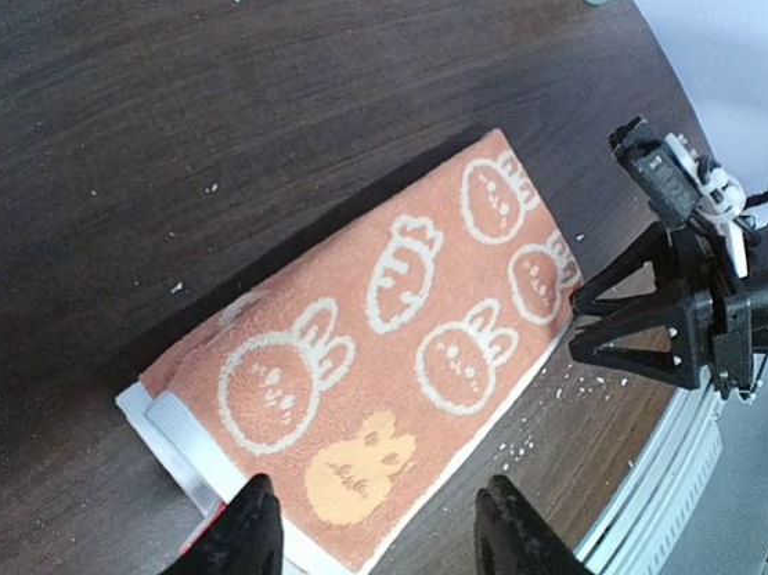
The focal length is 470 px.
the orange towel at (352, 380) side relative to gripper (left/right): left
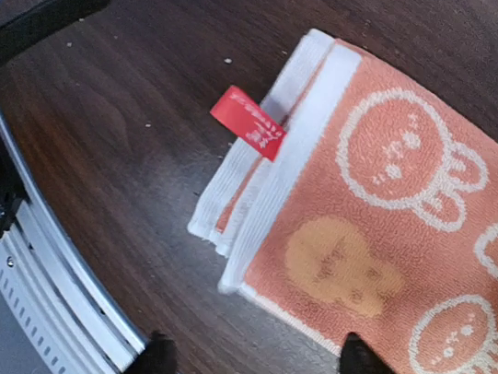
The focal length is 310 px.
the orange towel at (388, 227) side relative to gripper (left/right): right
